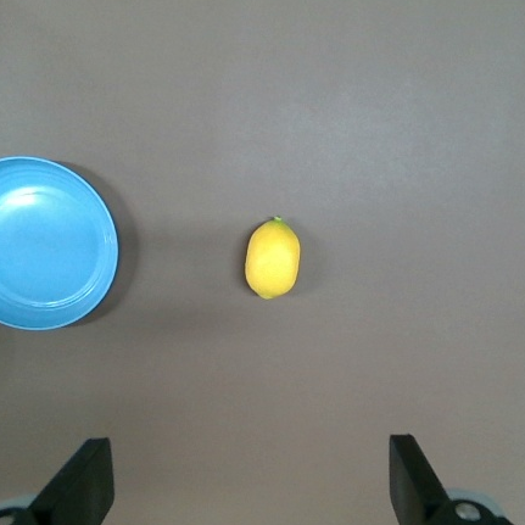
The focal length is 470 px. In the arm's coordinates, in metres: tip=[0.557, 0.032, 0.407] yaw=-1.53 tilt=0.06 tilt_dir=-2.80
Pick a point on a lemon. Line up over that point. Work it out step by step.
Lemon: at (272, 260)
Going straight down, the gripper lands at: (264, 268)
Gap right in the picture: about 0.009 m
Gap up in the picture: about 0.010 m
Picture right, in the arm's axes = (cos(yaw), sin(yaw)) = (cos(-1.53), sin(-1.53)) = (0.041, -0.999)
Picture up, in the arm's axes = (-sin(yaw), cos(yaw)) = (0.999, 0.041)
Move = gap right * picture right + gap up * picture up = 0.009 * (0.041, -0.999) + 0.010 * (0.999, 0.041) = (0.010, -0.009) m
New position = tip + move = (0.557, 0.032) + (0.010, -0.009) = (0.567, 0.023) m
Distance to move = sqrt(0.010^2 + (-0.009)^2) = 0.013 m
Lined up already (within 0.02 m)? 0.013 < 0.02, so yes
